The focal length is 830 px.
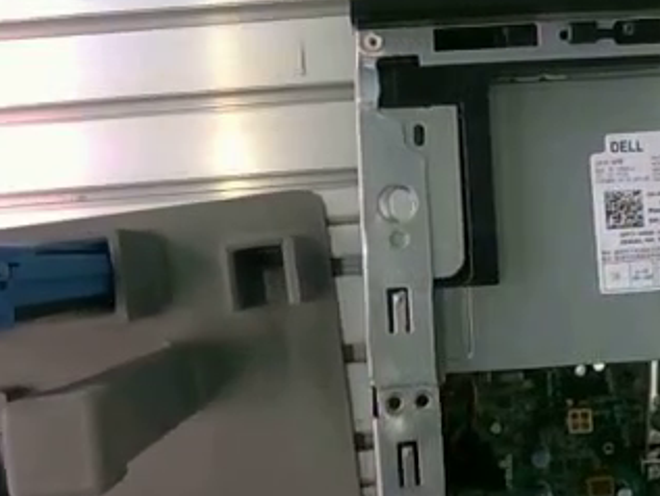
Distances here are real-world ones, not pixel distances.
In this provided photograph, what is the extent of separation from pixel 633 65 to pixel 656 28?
12 mm

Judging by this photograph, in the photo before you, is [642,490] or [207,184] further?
[207,184]

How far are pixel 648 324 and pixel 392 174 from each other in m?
0.079

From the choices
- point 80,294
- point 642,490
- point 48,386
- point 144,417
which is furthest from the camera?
point 48,386

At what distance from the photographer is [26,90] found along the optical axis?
39.6cm

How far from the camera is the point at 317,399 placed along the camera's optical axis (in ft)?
1.231

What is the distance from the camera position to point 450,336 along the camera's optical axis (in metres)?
0.217

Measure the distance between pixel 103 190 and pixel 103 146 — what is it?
2.0cm

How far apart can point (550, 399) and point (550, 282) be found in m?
0.152

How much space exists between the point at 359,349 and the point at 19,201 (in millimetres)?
169

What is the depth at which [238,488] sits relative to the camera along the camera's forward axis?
0.378 meters

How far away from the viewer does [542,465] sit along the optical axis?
346 millimetres

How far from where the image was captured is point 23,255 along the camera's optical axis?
0.917 feet

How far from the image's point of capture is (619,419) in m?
0.348

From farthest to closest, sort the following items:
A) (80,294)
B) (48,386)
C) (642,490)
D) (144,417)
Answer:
(48,386) → (642,490) → (80,294) → (144,417)

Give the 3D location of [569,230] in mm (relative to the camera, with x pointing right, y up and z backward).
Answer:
(64, 5, -214)

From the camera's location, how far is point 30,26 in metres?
0.396

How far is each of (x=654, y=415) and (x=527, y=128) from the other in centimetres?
18.9

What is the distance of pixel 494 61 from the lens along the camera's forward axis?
0.678 feet

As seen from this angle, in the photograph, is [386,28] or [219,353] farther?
[219,353]

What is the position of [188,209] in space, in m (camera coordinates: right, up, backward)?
(-0.062, 0.018, -0.381)

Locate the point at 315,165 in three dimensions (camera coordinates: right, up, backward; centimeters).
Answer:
(-0.6, 3.8, -38.1)

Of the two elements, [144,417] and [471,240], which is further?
[144,417]
